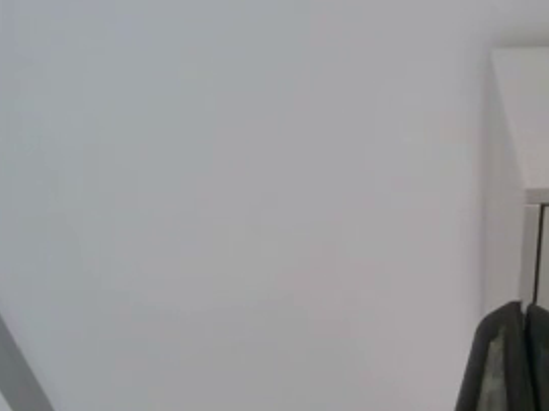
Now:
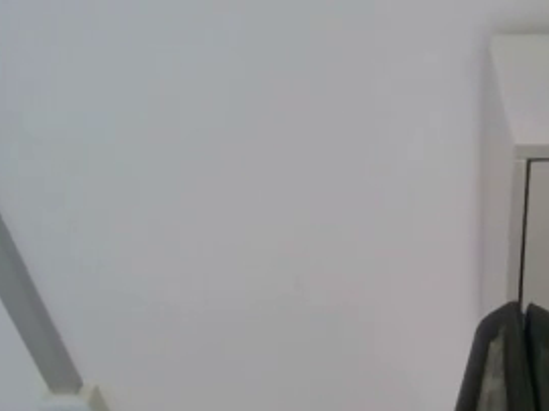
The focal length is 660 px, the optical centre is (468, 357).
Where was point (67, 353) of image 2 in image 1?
[39, 386]
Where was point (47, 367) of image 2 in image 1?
[18, 402]
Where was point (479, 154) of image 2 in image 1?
[481, 176]
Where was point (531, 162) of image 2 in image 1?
[545, 207]
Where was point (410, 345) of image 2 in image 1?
[407, 376]
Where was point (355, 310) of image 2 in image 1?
[348, 341]
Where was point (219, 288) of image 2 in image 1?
[201, 319]
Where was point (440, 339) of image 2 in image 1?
[439, 369]
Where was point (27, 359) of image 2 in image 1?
out of view
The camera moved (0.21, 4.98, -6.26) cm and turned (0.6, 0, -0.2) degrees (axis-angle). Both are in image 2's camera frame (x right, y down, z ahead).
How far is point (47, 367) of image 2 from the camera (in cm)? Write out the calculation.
In image 1: (18, 402)
Lens distortion: small
Corrected for the turn = (18, 402) rotated by (-0.6, 0, 0.2) degrees = (17, 407)
Shift in y = 407 - 367 = 40 px
Pixels from centre = 407 - 357 = 50 px
Depth = (focal length * move down - pixels from centre * move ahead) / shift = (660 * 4.98 - 50 * (-6.26)) / 40 = (3286.8 - (-313)) / 40 = 3599.8 / 40 = 90.0 cm
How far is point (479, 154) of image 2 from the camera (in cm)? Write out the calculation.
In image 1: (481, 176)
Lens distortion: small
Corrected for the turn = (481, 176) rotated by (-0.6, 0, 0.2) degrees = (482, 183)
Shift in y = 183 - 154 = 29 px
Pixels from centre = 183 - 357 = -174 px
Depth = (focal length * move down - pixels from centre * move ahead) / shift = (660 * 4.98 - (-174) * (-6.26)) / 29 = (3286.8 - 1089.24) / 29 = 2197.56 / 29 = 75.8 cm
